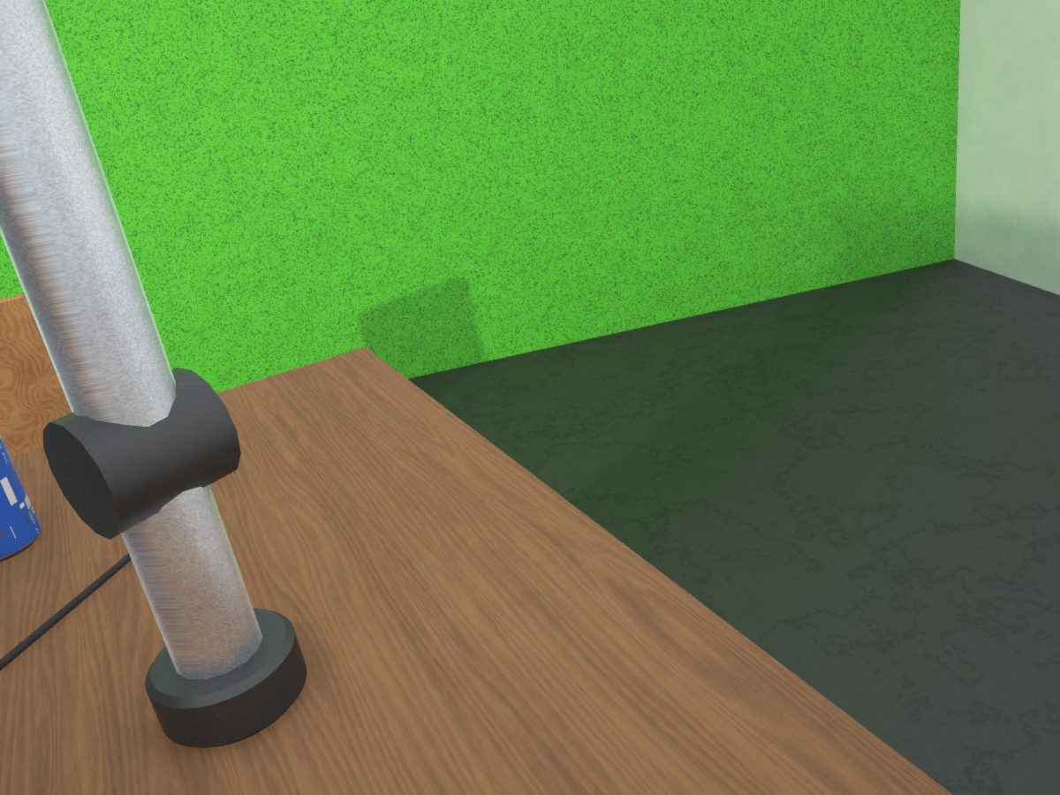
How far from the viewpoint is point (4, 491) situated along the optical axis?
2.325 ft

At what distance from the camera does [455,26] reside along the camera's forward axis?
9.308 ft

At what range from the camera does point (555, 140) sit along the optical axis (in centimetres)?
302.3

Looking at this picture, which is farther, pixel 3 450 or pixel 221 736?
pixel 3 450

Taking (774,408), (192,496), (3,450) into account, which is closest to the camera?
(192,496)

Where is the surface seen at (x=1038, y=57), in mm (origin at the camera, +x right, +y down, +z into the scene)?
(1615, -1079, 2808)

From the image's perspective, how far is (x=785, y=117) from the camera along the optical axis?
10.302 ft

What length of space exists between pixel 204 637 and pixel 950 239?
3551mm

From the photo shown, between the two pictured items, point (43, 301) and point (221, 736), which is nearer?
point (43, 301)

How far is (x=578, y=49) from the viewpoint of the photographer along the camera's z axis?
2.930 meters

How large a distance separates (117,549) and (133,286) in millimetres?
366

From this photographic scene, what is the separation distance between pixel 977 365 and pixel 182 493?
2583mm

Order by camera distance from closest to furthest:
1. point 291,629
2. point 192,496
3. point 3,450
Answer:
point 192,496 → point 291,629 → point 3,450

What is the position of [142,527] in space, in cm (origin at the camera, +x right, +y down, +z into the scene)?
(-19.3, 6.5, 44.0)

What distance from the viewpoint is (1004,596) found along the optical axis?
5.398 feet

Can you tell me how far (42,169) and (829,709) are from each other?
17.13 inches

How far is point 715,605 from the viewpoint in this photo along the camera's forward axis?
5.772ft

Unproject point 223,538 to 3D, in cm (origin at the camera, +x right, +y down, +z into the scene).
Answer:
(-16.3, 7.5, 47.0)

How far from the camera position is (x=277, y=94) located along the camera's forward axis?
2815 mm

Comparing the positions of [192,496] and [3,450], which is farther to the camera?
[3,450]

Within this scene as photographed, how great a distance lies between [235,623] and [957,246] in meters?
3.540

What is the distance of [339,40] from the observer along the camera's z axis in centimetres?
279.1

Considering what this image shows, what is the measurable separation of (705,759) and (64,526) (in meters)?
0.594
